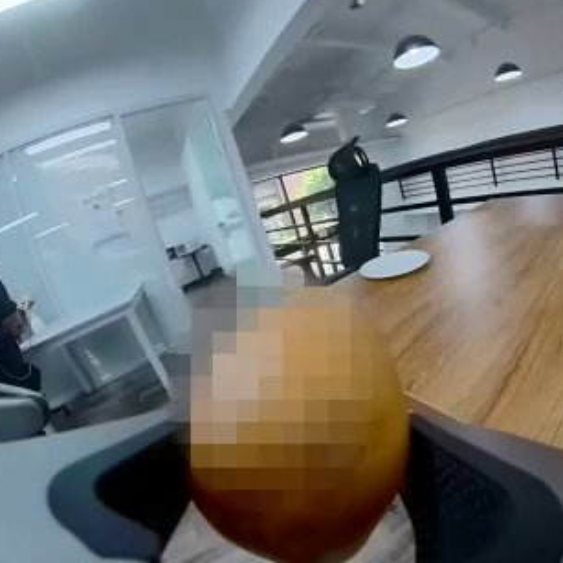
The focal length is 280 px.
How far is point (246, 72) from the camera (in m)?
2.047
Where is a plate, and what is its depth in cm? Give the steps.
Location: (398, 263)
Opposite edges: (362, 274), (427, 255)
Apparent size = sqrt((427 - 362)**2 + (274 - 255)**2) = 68 px
Physical size ~ 14.8 cm
Depth = focal length * physical size / apparent size = 280 * 14.8 / 68 = 60.9 cm
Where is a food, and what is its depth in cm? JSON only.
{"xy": [301, 422], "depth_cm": 6.5}
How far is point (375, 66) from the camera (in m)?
4.451
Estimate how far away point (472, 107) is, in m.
4.411
